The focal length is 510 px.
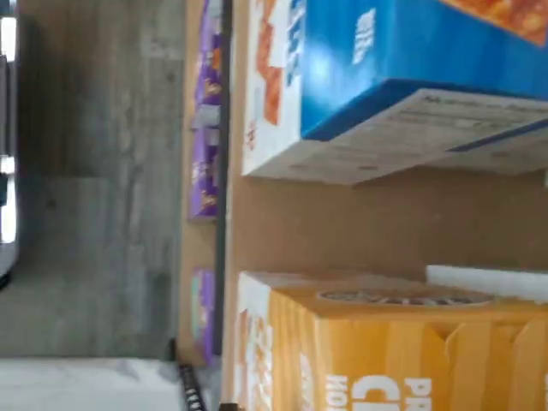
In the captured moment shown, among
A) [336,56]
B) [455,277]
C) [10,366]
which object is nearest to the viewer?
[336,56]

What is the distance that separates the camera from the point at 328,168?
27.6 centimetres

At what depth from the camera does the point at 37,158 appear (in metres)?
0.973

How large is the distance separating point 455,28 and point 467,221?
26.3 centimetres

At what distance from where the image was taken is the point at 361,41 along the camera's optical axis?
0.476 ft

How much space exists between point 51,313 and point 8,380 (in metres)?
0.131

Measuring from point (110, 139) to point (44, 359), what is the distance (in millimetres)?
423

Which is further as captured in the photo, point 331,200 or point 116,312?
point 116,312

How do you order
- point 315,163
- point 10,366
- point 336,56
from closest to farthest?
point 336,56
point 315,163
point 10,366

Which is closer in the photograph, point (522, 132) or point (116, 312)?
point (522, 132)

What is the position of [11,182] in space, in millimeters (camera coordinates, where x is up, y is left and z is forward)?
(40, 342, 659)

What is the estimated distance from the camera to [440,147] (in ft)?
0.678

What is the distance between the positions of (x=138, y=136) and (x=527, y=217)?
0.806 metres

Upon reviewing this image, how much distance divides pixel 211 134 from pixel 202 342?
0.326m

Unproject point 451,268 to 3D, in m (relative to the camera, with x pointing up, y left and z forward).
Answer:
(-0.034, -0.108, 0.328)

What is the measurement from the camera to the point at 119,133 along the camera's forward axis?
1.013 metres

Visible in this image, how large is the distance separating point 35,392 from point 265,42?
0.874 meters

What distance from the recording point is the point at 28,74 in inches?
38.45

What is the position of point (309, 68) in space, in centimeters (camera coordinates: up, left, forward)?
(5.4, -1.0, 19.2)

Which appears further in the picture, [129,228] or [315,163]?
[129,228]

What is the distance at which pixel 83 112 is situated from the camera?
3.273ft

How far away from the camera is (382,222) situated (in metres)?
0.352

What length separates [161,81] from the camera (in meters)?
1.038
